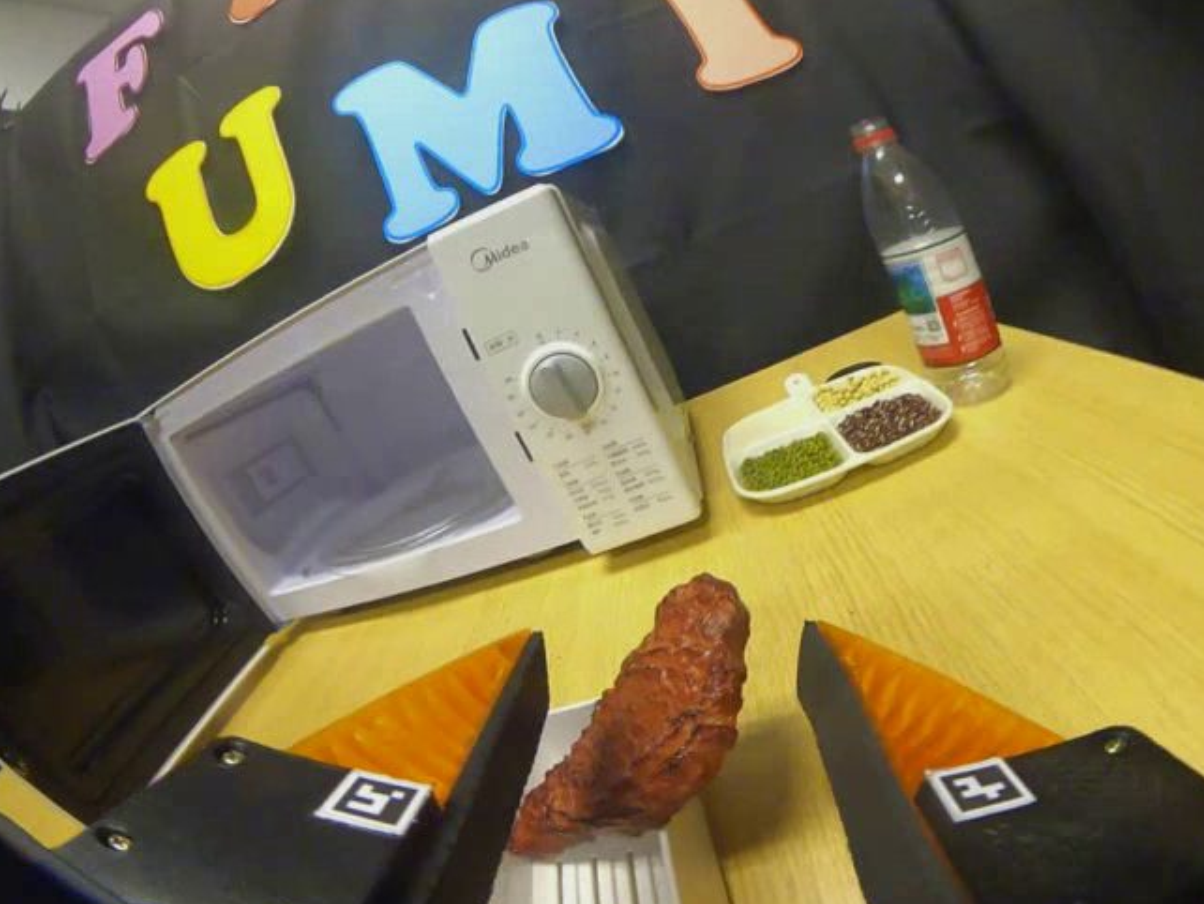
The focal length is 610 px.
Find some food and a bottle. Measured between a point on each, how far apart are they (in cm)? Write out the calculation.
Food: pixel (807, 458), depth: about 39.4 cm
Bottle: pixel (906, 205), depth: about 35.8 cm
Gap in the image plane: about 19.8 cm
Depth gap = 39.4 - 35.8 = 3.6 cm
Straight-line distance = sqrt(gap in the image plane^2 + depth gap^2) = sqrt(19.8^2 + 3.6^2) = 20.1 cm
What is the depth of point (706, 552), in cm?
34.1
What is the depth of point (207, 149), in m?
0.70
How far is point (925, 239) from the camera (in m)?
0.36
